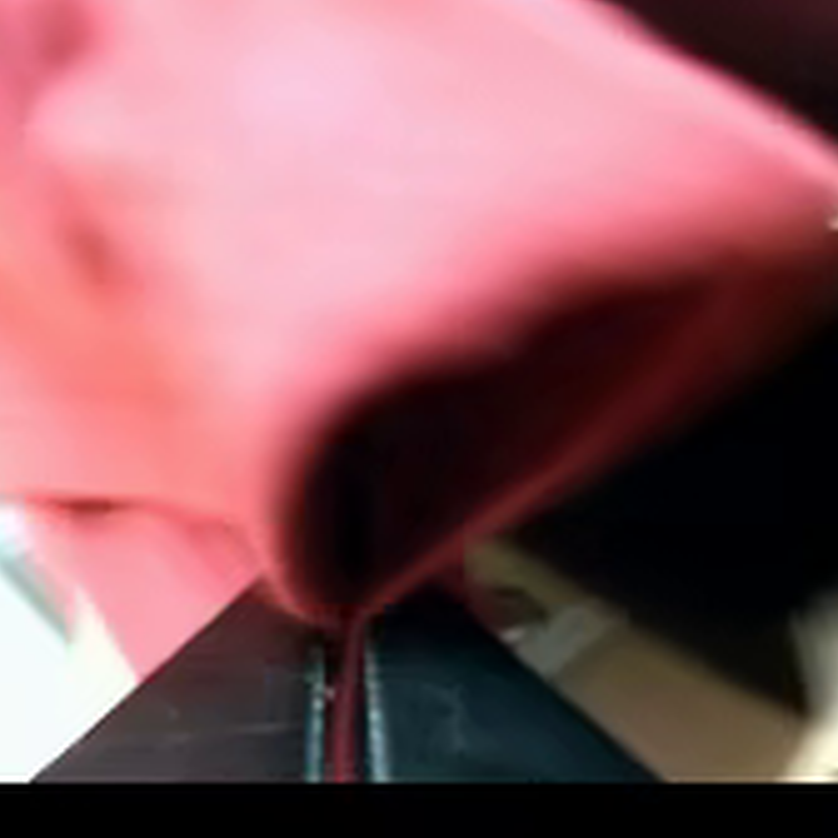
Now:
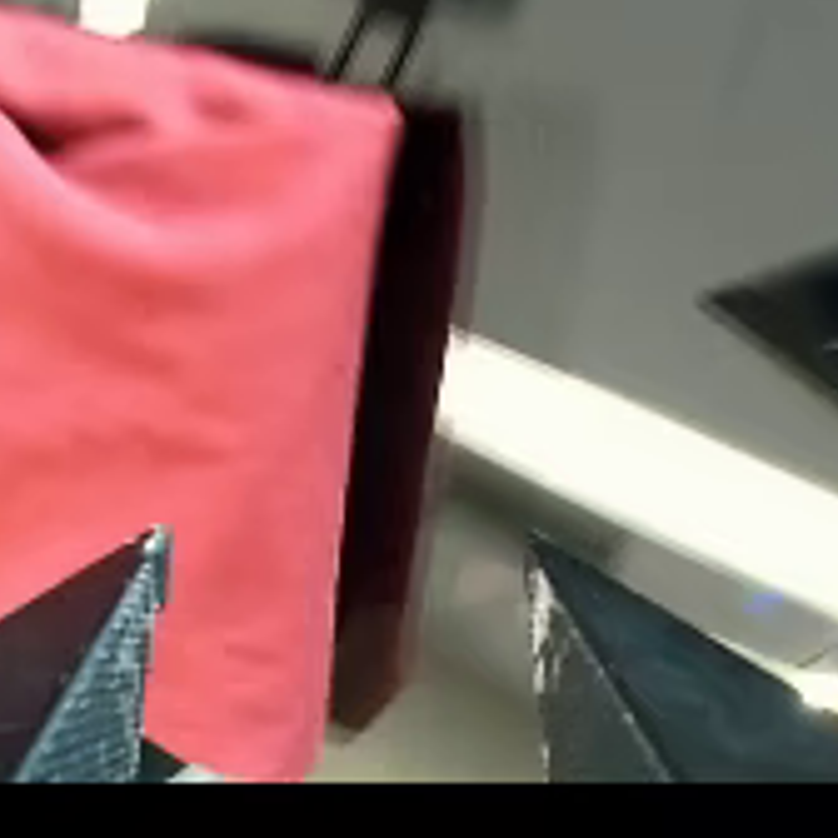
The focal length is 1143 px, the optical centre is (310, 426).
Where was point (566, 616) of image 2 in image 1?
on the gripper
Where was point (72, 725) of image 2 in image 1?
on the gripper
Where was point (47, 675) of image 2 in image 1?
on the gripper
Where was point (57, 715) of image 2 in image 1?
on the gripper
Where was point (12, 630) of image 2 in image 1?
on the gripper
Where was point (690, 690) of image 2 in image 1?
on the gripper
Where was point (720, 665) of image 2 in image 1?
on the gripper
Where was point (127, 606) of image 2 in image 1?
on the gripper
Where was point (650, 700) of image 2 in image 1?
on the gripper
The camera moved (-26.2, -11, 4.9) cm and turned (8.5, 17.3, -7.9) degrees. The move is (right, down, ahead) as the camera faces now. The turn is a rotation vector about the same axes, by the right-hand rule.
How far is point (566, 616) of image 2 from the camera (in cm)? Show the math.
Same point in image 1: it moves with the camera, so can't triangulate
Depth ≈ 14.2 cm
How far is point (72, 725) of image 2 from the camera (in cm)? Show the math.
Same point in image 1: it moves with the camera, so can't triangulate
Depth ≈ 12.7 cm
